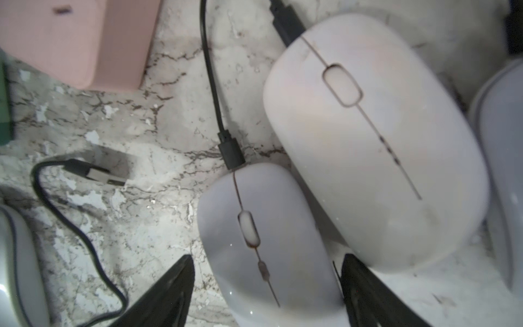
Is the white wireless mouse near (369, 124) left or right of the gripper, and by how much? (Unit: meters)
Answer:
0.037 m to the right to line up with the white wireless mouse near (369, 124).
